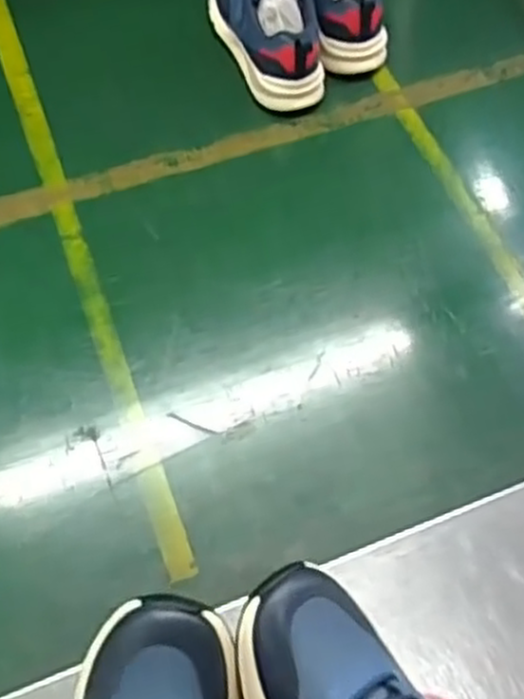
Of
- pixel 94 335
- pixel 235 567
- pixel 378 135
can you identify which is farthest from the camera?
pixel 378 135

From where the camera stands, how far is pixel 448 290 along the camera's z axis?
64.7 centimetres

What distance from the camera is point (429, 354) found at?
0.62 m

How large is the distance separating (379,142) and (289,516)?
36.3 centimetres

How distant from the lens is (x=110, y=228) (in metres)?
0.66

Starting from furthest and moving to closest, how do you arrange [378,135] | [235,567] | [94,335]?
[378,135], [94,335], [235,567]

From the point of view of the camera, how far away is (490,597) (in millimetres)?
525

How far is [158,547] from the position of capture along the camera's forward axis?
1.809ft

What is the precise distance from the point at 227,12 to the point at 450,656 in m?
0.60

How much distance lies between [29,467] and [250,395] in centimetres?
17.4

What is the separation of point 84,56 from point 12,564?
19.58 inches

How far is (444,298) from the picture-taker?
2.114ft

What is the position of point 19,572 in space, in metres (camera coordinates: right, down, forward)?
(-0.168, 0.152, 0.534)

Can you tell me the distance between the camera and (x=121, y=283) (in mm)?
636

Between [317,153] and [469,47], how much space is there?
0.43 meters

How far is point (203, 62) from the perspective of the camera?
74.0 cm

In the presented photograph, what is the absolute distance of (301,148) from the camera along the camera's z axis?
708 millimetres

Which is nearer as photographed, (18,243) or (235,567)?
(235,567)

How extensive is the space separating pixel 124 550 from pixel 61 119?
16.02 inches

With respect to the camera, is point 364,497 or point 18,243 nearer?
point 364,497

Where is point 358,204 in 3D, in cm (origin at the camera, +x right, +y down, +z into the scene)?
(8.8, -13.4, 68.4)

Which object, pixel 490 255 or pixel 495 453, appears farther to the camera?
pixel 490 255

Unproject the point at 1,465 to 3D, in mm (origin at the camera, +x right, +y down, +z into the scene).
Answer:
(-193, 84, 563)
